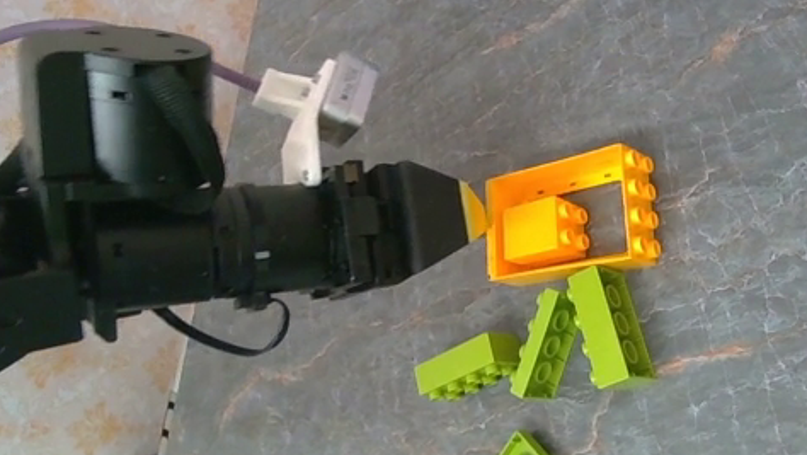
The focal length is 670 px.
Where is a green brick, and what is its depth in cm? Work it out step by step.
Position in the image: (547, 338)
Opposite edges: (530, 397), (564, 294)
Span in the image = √((564 − 530)² + (397 − 294)²) = 108 px
True span ≈ 6.4 cm
Distance from the camera = focal length × true span / span in the image = 670 × 6.4 / 108 = 39.7 cm
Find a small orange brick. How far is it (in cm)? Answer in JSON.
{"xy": [543, 232], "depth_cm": 38.5}
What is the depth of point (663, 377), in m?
0.356
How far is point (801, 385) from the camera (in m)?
0.312
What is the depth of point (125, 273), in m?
0.287
